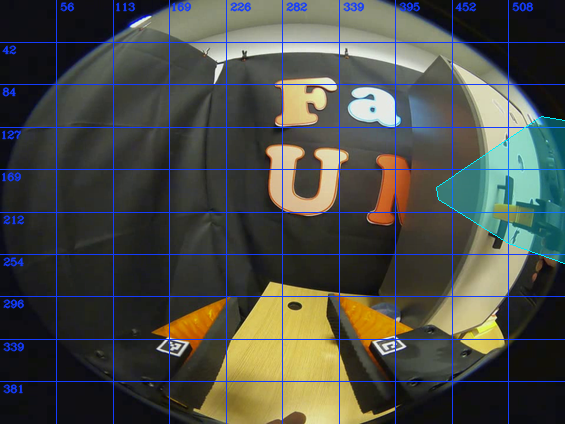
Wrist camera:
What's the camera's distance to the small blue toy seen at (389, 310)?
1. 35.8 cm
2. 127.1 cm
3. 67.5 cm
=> 1
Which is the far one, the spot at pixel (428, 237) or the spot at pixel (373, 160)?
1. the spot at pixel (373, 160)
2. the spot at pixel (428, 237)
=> 1
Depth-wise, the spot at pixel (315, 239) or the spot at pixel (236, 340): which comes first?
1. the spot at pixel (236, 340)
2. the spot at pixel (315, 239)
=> 1
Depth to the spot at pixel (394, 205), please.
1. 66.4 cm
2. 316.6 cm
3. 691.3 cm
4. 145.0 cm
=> 1
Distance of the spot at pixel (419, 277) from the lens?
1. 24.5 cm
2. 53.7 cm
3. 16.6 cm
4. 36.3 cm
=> 4
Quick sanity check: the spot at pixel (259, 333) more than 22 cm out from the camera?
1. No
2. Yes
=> 2
